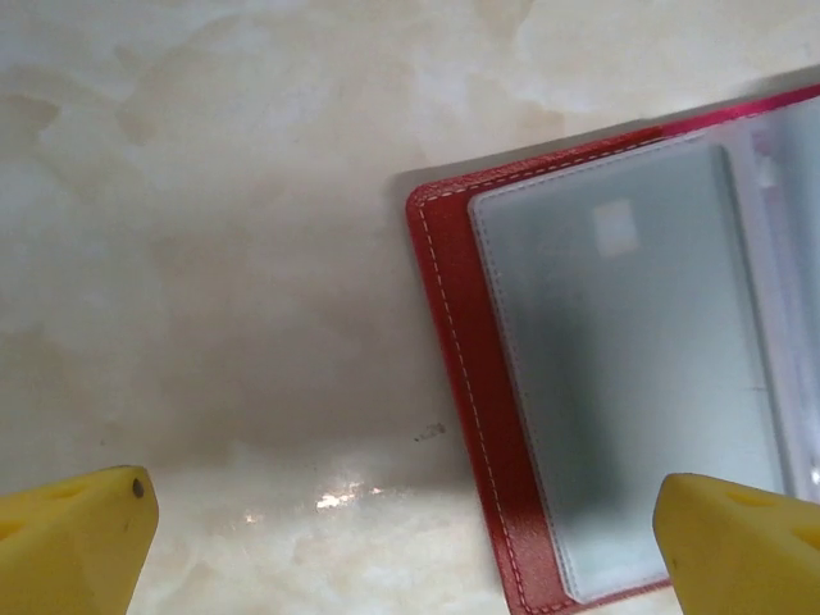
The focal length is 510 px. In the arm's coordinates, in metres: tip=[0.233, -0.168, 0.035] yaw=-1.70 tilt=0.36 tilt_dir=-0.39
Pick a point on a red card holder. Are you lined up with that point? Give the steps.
Red card holder: at (449, 255)
Where the gripper would land: (395, 448)
Error right in the image: about 0.011 m
Error up in the image: about 0.045 m
Image right, in the arm's axes = (cos(yaw), sin(yaw)) = (cos(-1.70), sin(-1.70)) = (-0.129, -0.992)
Image up, in the arm's axes = (-sin(yaw), cos(yaw)) = (0.992, -0.129)
Move = error right * image right + error up * image up = 0.011 * (-0.129, -0.992) + 0.045 * (0.992, -0.129) = (0.043, -0.017) m
Target = tip + move = (0.233, -0.168) + (0.043, -0.017) = (0.276, -0.185) m
Distance to move = sqrt(0.043^2 + (-0.017)^2) = 0.046 m
Lined up (within 0.02 m)? 0.046 >= 0.02, so no
